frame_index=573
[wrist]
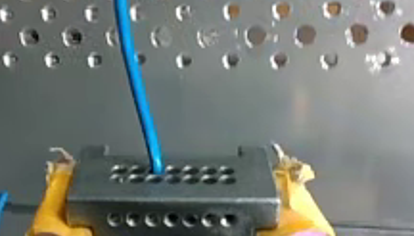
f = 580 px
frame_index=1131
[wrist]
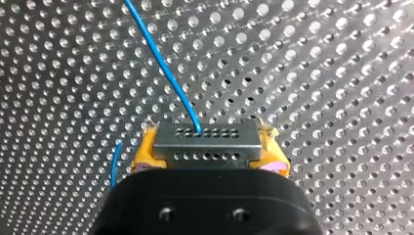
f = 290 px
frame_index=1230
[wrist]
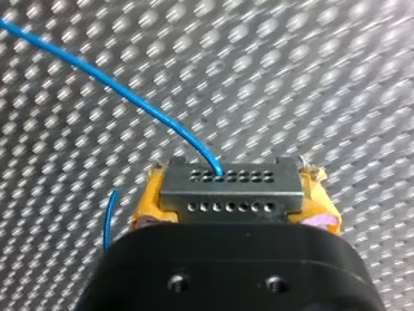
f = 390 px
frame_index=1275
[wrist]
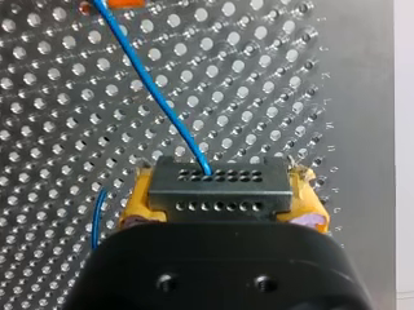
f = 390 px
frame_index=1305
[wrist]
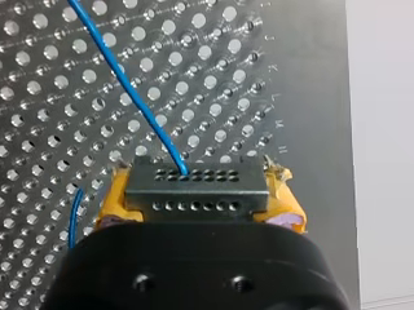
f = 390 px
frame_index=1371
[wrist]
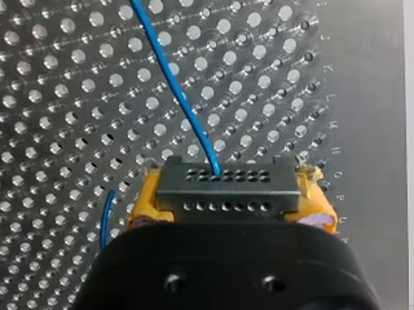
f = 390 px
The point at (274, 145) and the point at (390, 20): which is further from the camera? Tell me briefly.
The point at (274, 145) lies farther out.
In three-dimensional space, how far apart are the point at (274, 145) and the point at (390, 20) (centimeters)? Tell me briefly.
About 12.1 centimetres apart.
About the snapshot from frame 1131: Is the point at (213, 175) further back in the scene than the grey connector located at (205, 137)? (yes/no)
No.
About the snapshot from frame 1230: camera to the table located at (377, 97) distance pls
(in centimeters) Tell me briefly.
The depth is 28.2 centimetres.
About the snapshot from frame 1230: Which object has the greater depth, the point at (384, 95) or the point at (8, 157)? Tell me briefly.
My answer is the point at (8, 157).
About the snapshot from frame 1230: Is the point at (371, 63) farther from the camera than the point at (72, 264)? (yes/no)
No.
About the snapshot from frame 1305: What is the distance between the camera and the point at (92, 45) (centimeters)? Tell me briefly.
The point at (92, 45) sits about 27.5 centimetres away.
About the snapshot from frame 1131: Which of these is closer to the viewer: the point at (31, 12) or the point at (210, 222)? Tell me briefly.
I'd say the point at (210, 222).
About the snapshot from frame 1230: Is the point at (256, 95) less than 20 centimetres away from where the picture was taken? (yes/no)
No.
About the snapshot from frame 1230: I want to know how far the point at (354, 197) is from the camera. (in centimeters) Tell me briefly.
Roughly 32.6 centimetres from the viewpoint.
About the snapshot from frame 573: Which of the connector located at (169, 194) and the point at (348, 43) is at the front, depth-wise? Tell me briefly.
The closer one is the connector located at (169, 194).
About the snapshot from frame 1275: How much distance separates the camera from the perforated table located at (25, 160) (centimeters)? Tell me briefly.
Estimated at 34.2 centimetres.
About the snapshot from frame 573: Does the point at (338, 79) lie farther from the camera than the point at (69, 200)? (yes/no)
Yes.
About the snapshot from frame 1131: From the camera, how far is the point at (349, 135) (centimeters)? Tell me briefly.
Depth: 27.7 centimetres.
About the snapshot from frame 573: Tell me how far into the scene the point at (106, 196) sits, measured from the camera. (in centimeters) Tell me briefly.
Close to 11.5 centimetres.
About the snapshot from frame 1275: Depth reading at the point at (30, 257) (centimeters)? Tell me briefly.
38.5 centimetres.
